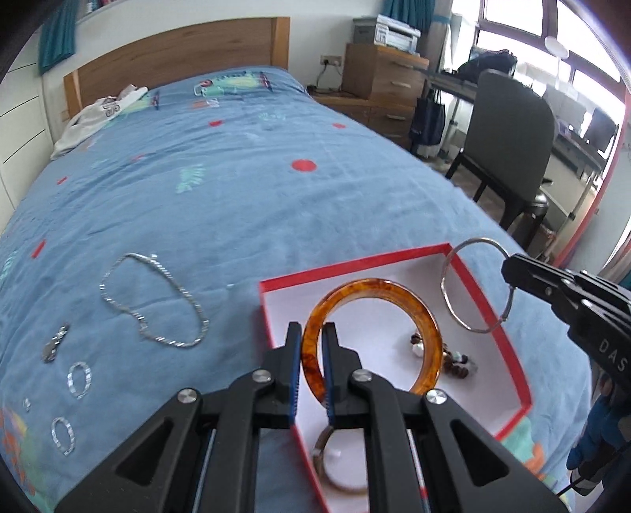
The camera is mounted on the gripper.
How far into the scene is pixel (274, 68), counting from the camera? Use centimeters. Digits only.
102.8
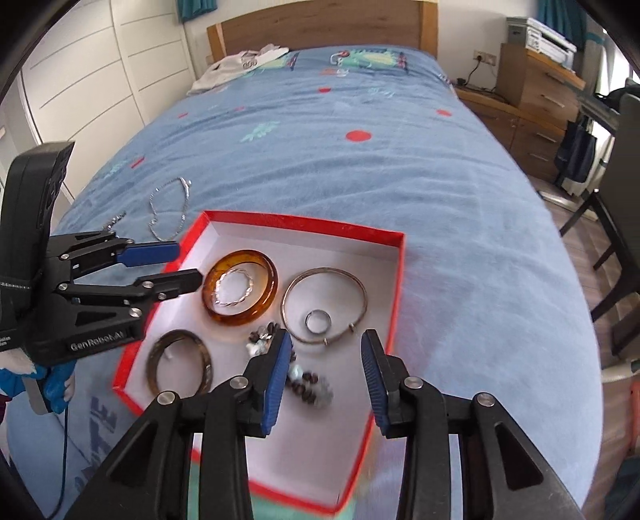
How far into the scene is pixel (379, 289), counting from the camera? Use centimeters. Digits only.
19.6
